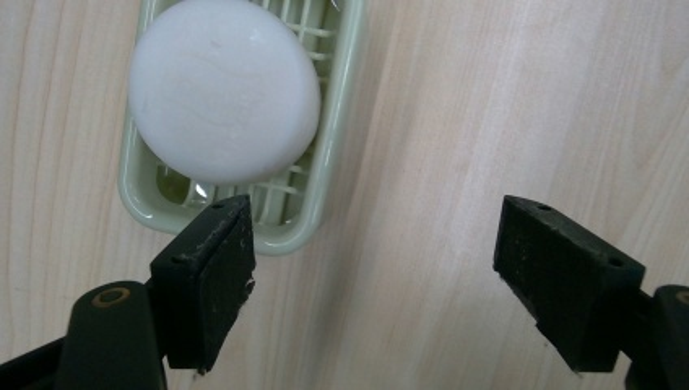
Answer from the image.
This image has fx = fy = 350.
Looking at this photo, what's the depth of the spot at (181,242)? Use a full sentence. The spot at (181,242) is at a depth of 7.2 cm.
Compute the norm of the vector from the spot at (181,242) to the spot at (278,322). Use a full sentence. The actual distance between the spot at (181,242) and the spot at (278,322) is close to 12.4 cm.
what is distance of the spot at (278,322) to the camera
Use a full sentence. The spot at (278,322) has a depth from the camera of 18.2 cm.
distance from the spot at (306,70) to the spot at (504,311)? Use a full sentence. Taking depth into account, the spot at (306,70) and the spot at (504,311) are 15.0 cm apart.
